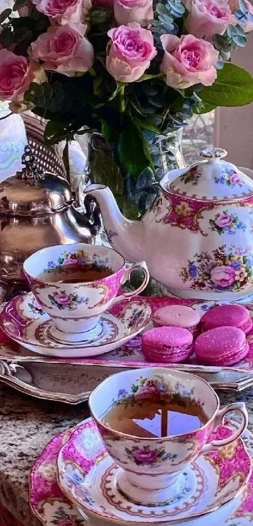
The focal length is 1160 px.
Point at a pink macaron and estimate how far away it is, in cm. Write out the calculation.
Location: (221, 346)
Opposite edges: (194, 350), (247, 343)
Span in pixels = √((247 - 194)² + (350 - 343)²) = 53 px
True span ≈ 4.5 cm
Depth = focal length · true span / span in pixels = 1160 · 4.5 / 53 = 98.5 cm
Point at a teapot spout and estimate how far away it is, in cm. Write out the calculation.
Location: (117, 223)
Opposite edges: (90, 184), (142, 259)
Span in pixels = √((142 - 90)² + (259 - 184)²) = 91 px
True span ≈ 9.0 cm
Depth = focal length · true span / span in pixels = 1160 · 9.0 / 91 = 114.7 cm
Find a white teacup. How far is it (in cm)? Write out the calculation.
Location: (159, 452)
Opposite edges: (134, 500), (179, 371)
Span in pixels = √((179 - 134)² + (500 - 371)²) = 137 px
True span ≈ 10.1 cm
Depth = focal length · true span / span in pixels = 1160 · 10.1 / 137 = 85.5 cm
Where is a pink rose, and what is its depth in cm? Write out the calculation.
Location: (63, 50)
Opposite edges: (32, 42), (93, 59)
Span in pixels = √((93 - 32)² + (59 - 42)²) = 63 px
True span ≈ 5.9 cm
Depth = focal length · true span / span in pixels = 1160 · 5.9 / 63 = 108.6 cm
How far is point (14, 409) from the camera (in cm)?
98.2
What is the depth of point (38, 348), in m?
1.007
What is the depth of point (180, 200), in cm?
109.2
